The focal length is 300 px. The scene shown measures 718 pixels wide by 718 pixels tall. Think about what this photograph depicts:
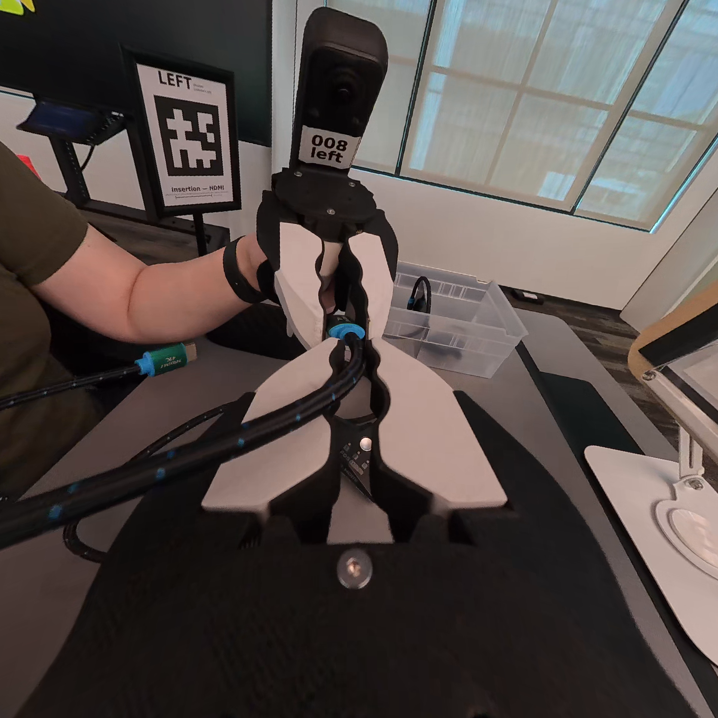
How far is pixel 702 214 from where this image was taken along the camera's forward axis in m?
2.414

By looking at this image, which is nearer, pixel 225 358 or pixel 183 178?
pixel 225 358

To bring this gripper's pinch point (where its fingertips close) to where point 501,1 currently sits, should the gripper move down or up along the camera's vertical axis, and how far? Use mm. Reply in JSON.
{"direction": "up", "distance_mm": 2325}

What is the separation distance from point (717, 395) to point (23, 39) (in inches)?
85.22

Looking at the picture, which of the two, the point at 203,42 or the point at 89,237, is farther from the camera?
the point at 203,42

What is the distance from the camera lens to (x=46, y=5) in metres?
1.058

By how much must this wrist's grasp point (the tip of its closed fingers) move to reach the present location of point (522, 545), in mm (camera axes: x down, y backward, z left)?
(42, 88, -32)

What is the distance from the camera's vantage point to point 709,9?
1896mm

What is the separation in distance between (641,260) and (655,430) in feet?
10.500

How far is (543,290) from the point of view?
295.1 cm

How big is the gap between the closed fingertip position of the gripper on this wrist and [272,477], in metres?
0.085

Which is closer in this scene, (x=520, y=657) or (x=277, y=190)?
(x=520, y=657)

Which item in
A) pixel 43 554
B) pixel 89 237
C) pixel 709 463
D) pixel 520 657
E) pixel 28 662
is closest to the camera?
pixel 520 657

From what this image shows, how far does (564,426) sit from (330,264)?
43.4 cm

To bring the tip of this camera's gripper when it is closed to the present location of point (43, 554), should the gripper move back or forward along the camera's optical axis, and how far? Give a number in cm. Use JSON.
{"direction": "forward", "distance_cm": 8.8}

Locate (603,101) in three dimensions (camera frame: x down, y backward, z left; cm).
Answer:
(-187.1, -218.9, -177.9)

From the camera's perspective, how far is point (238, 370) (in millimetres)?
426

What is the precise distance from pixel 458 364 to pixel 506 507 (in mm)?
457

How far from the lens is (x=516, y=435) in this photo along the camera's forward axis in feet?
1.377

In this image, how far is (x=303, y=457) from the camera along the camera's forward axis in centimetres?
7.4

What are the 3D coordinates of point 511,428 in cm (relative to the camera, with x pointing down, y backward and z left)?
(9.9, -42.8, -21.7)

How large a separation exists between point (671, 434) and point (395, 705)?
2.365 metres

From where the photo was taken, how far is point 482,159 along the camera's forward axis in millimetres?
2455

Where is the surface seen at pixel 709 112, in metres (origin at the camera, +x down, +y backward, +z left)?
(-1.771, -2.163, -2.517)

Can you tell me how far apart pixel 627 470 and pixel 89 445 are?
2.088 ft

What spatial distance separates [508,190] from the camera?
256.0 centimetres

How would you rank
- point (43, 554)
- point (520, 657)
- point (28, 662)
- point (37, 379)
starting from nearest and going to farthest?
point (520, 657) < point (28, 662) < point (43, 554) < point (37, 379)
